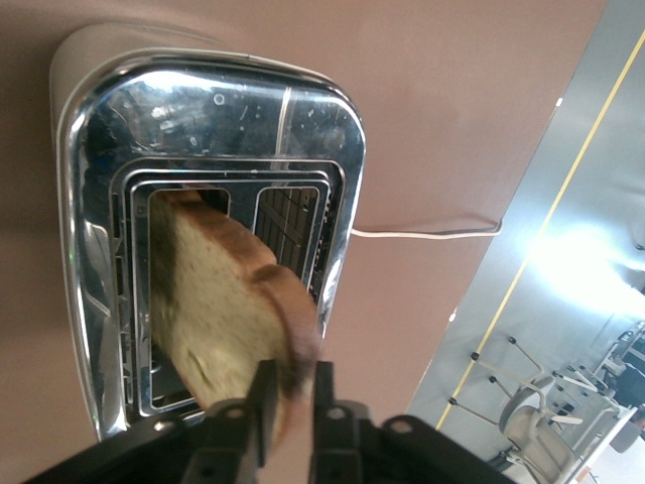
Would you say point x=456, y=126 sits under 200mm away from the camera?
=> No.
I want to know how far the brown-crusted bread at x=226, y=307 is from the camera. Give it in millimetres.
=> About 170mm.
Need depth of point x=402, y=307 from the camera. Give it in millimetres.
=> I'd estimate 663mm.
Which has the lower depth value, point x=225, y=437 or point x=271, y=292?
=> The nearer one is point x=225, y=437.
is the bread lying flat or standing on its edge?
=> it's standing on its edge.
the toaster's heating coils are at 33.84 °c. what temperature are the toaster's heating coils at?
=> the heating coils are at 33.84 °c.
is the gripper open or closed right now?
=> mostly closed, with a small gap
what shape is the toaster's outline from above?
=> a rectangle with rounded corners
